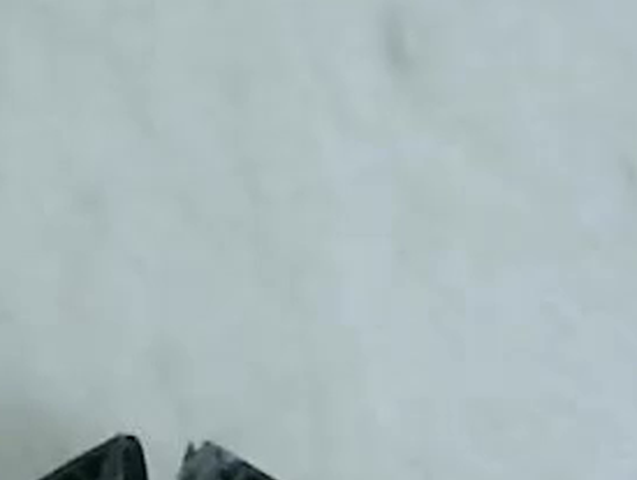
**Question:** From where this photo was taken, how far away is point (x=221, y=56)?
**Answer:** It's about 18.6 cm away.

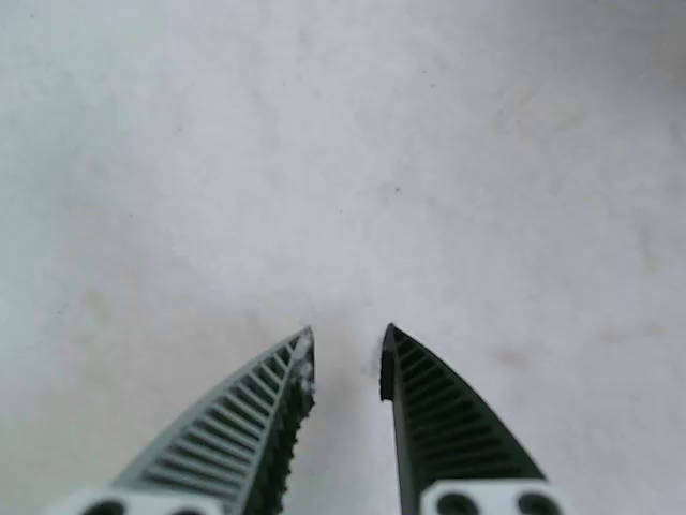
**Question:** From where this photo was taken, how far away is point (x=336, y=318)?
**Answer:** It's about 15.8 cm away.

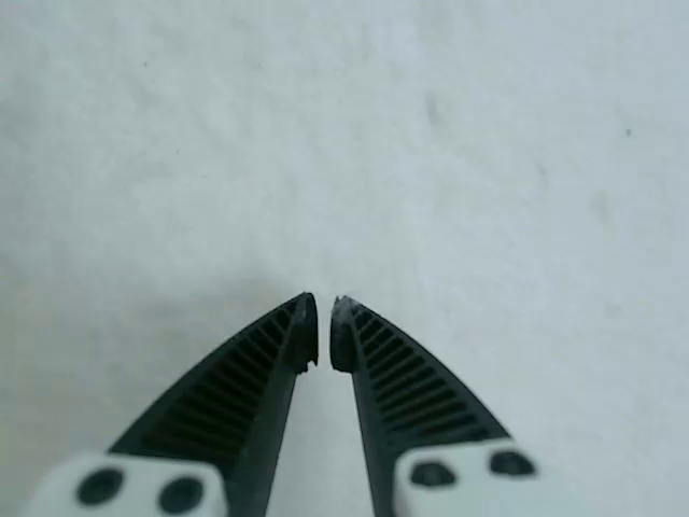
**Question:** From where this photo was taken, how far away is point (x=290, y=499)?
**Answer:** It's about 15.7 cm away.

